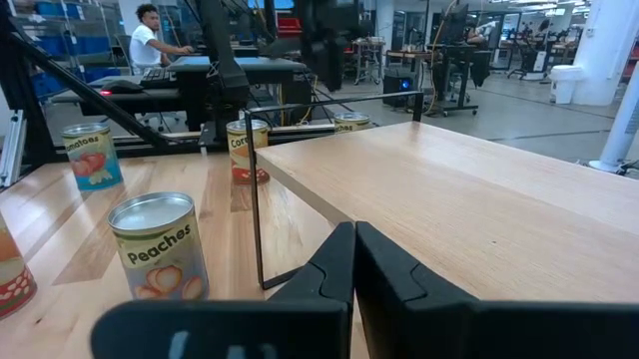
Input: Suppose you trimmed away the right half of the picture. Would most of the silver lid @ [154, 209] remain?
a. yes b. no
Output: a.
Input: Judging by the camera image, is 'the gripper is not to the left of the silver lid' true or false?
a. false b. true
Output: b.
